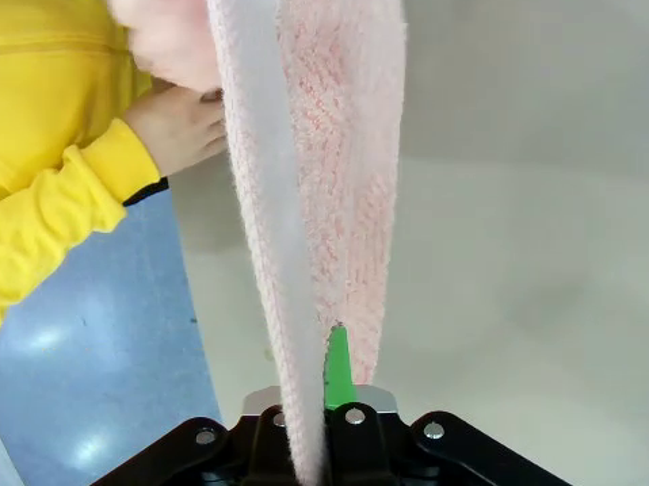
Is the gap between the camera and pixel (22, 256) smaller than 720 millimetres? Yep
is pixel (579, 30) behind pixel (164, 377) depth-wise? Nope
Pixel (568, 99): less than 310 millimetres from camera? Nope
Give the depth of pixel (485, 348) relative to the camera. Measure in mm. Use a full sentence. The camera is separated from pixel (485, 348) by 515 millimetres.
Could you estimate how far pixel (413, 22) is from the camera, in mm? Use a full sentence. The camera depth at pixel (413, 22) is 445 millimetres.
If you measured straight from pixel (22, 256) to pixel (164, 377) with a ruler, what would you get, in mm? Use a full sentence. The distance separating pixel (22, 256) and pixel (164, 377) is roughly 1595 millimetres.
